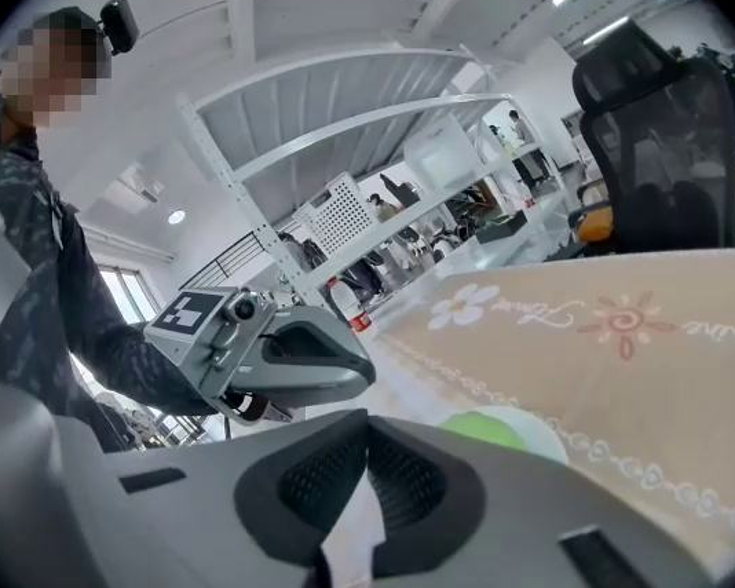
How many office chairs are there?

There is one office chair.

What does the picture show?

A person wearing a gripper device stands by a table with a patterned beige cloth, in a bright room with white metal shelving and a black chair.

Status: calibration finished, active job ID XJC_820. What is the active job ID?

XJC_820

Seen from the camera, which is farther off, the spot at (489, 428) or the spot at (482, 192)? Reply in plain English.

The spot at (482, 192), I'd say.

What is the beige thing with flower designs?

A tablecloth.

